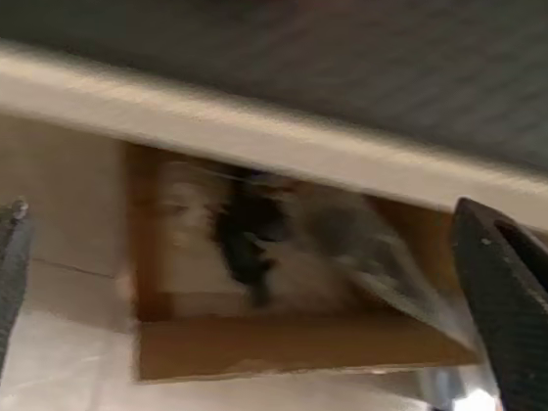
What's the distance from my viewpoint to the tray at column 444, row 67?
It's roughly 12.8 inches from the lens.

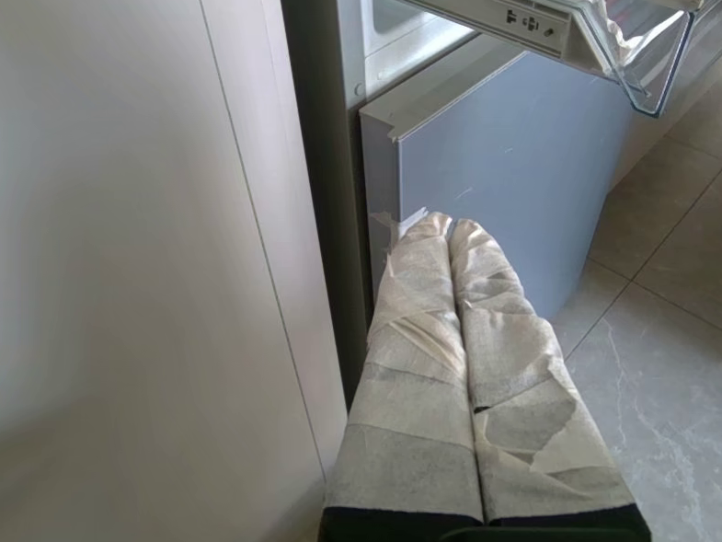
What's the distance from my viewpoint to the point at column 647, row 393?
It's roughly 46.8 inches from the lens.

